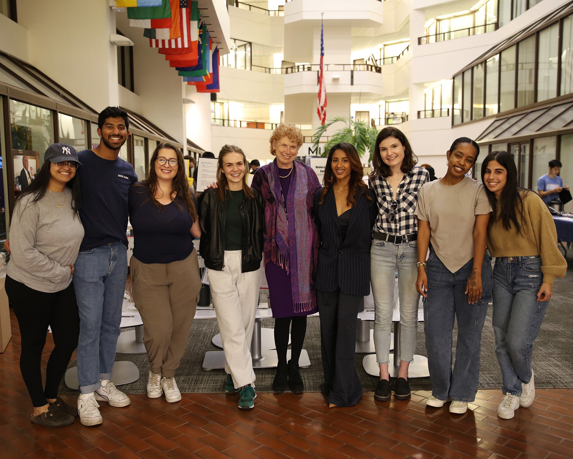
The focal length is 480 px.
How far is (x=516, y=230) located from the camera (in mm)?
3281

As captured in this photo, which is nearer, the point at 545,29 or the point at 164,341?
the point at 164,341

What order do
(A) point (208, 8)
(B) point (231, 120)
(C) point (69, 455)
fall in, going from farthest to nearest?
1. (B) point (231, 120)
2. (A) point (208, 8)
3. (C) point (69, 455)

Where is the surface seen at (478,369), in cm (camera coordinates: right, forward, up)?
(142, 355, -103)

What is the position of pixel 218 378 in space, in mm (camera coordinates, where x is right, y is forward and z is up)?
(-602, 4242, -1315)

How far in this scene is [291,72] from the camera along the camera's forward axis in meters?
27.6

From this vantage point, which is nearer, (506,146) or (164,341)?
(164,341)

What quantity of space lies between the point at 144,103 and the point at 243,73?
15.8m

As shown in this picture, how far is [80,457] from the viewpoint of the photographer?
2.97 meters

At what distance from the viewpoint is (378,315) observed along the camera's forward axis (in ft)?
12.2

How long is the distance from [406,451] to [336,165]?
6.49 ft

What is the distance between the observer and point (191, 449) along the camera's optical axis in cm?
307

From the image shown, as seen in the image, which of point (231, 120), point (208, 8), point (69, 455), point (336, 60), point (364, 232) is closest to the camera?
point (69, 455)

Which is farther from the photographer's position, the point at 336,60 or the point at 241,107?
the point at 241,107

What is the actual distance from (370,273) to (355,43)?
3269cm

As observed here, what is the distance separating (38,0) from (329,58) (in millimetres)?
19495

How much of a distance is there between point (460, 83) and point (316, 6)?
8.96 m

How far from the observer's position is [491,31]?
22547 millimetres

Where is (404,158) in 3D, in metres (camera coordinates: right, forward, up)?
(0.89, 3.63, 0.54)

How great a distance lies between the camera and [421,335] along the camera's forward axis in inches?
219

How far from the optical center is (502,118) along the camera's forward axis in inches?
676

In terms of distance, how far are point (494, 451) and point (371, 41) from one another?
33250 mm

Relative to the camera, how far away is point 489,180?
3.30 metres
